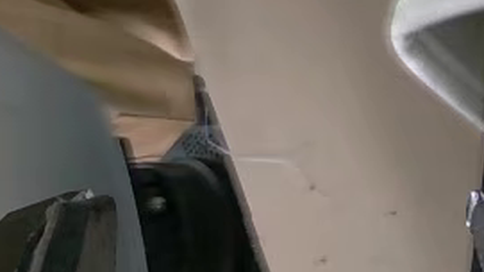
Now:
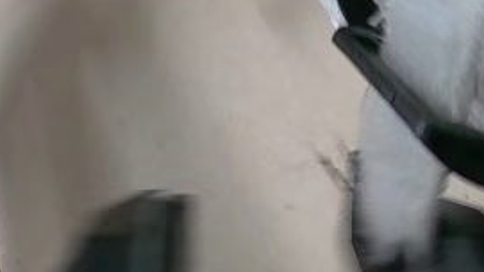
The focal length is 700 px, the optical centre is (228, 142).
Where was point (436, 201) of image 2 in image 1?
on the gripper
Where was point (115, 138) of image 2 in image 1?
out of view
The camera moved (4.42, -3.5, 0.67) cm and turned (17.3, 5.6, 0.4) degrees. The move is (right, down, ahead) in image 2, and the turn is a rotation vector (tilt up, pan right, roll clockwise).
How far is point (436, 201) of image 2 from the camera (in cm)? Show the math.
Match in image 1: it moves with the camera, so can't triangulate
Depth by eye ≈ 7.8 cm
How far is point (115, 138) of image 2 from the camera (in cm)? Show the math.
Match in image 1: out of view, so can't triangulate
Depth by eye ≈ 22.7 cm
